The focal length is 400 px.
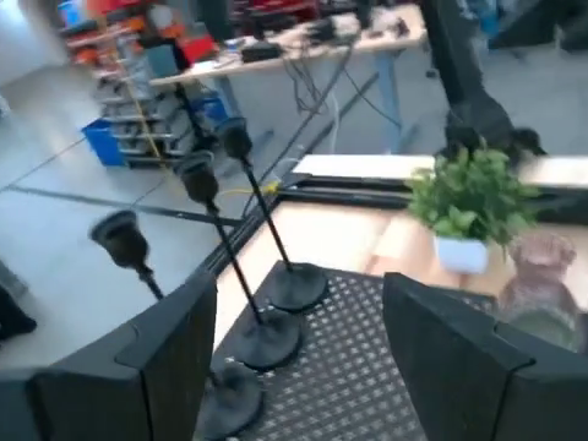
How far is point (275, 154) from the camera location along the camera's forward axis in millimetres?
3108

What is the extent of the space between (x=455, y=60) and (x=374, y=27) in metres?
1.718

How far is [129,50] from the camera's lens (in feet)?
8.952

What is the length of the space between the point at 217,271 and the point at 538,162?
59.9 centimetres

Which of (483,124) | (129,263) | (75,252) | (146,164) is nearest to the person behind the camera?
(129,263)

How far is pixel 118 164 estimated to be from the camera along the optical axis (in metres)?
3.809

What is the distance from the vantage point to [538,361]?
0.063 m

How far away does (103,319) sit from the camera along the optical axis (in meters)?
2.039

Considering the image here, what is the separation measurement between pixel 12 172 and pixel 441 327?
518.6cm

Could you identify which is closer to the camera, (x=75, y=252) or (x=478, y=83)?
(x=478, y=83)

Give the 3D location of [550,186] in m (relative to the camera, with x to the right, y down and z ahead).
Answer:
(0.402, -0.053, 0.648)

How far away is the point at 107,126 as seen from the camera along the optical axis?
364.1 centimetres

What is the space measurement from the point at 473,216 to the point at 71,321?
2225 millimetres

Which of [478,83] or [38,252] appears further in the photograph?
[38,252]

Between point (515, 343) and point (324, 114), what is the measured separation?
3479 mm

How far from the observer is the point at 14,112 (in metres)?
5.179

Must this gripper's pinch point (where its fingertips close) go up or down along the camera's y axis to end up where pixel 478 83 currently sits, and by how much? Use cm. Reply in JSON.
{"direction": "up", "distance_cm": 20.8}

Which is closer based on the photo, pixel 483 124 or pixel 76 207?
pixel 483 124

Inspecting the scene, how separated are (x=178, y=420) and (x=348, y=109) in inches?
134.12

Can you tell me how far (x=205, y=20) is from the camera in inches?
106.20

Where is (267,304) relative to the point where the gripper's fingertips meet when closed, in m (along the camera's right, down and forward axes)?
(-0.031, 0.070, 0.315)

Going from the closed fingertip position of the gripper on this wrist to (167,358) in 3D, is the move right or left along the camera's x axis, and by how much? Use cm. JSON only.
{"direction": "left", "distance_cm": 2.4}

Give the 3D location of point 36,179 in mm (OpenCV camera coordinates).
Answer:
(-2739, -437, 4010)

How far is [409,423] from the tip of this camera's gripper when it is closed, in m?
0.243

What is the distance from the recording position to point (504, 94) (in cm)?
288.5

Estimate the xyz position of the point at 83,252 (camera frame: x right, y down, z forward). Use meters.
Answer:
(-1.453, 0.224, 2.635)

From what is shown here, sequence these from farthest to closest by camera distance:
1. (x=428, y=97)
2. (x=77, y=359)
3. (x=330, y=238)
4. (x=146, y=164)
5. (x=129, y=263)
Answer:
(x=146, y=164) → (x=428, y=97) → (x=330, y=238) → (x=129, y=263) → (x=77, y=359)
